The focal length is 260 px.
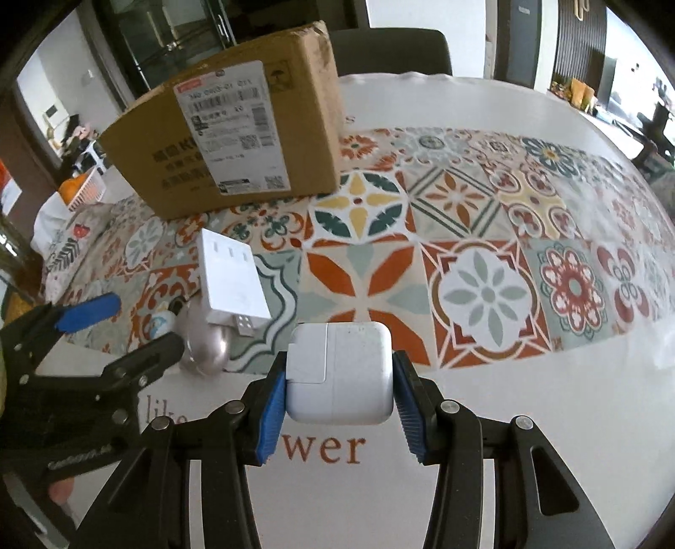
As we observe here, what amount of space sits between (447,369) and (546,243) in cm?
15.0

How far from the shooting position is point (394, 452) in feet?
0.427

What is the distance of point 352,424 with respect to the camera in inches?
3.74

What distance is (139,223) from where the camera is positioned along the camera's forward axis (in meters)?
0.290

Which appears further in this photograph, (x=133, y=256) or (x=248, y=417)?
(x=133, y=256)

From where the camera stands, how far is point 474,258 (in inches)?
7.11

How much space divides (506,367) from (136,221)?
477 millimetres

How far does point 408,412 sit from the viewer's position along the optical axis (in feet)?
0.280

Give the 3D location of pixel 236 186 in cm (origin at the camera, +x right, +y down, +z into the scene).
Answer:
(-10.1, -10.1, 22.3)

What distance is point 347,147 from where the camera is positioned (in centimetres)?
27.4

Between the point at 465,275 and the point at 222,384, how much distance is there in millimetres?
194

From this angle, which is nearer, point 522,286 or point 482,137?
point 522,286

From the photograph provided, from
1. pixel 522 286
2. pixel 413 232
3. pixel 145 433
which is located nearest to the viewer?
pixel 145 433

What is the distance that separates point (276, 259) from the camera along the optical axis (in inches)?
8.20

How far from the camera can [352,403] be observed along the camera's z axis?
0.095 m

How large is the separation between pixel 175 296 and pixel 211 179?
11.7 centimetres

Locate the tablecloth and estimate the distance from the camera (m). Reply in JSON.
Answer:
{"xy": [485, 295], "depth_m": 0.165}

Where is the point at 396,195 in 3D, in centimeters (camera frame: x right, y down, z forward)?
(5.1, -8.6, 22.2)

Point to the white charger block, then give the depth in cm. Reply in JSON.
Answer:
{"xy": [340, 376], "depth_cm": 10.0}
